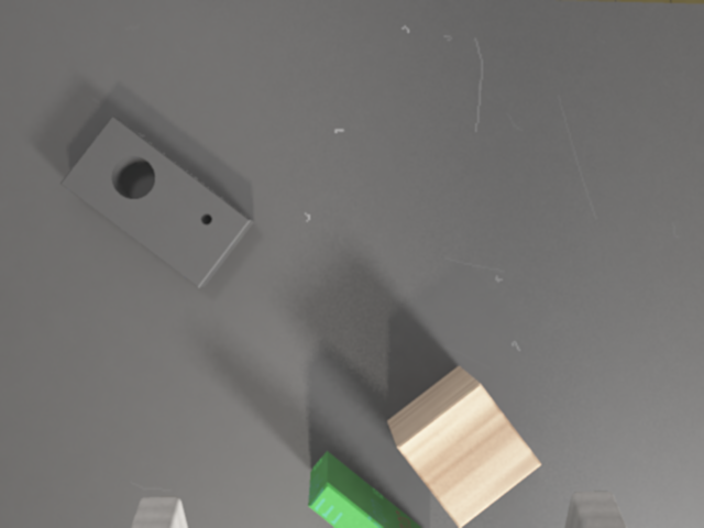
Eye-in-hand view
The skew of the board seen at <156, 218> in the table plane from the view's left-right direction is 37°.
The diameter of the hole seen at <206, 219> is 0.4 cm.
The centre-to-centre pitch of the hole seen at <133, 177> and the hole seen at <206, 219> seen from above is 3.0 cm.
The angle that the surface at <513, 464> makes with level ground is 0°.
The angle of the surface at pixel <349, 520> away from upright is 90°.
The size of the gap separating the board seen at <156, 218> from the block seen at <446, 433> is 8.7 cm.
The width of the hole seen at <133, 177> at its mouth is 1.6 cm.
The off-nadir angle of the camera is 2°.
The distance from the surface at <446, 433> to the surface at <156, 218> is 12.7 cm.
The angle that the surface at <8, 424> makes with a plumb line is 90°.
